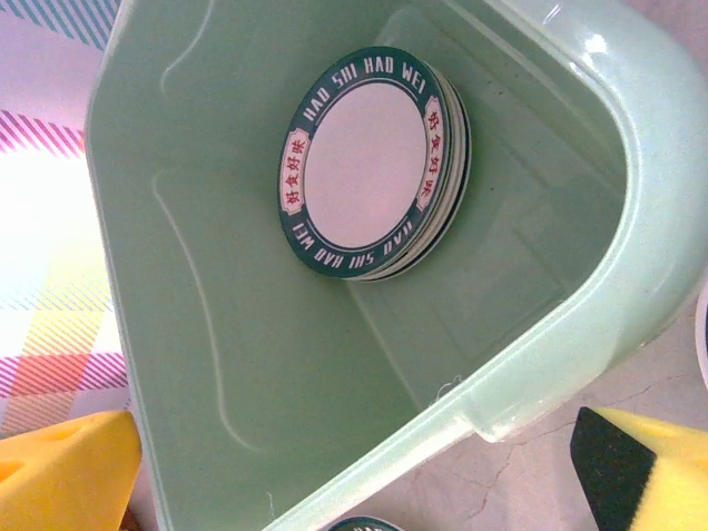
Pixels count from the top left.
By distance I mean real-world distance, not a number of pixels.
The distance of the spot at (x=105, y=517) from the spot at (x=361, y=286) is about 31 centimetres.
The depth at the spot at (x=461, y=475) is 31 centimetres.
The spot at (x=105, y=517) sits 8 centimetres from the camera.
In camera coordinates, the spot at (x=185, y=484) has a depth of 21 centimetres.
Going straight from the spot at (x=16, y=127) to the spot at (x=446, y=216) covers 43 centimetres.
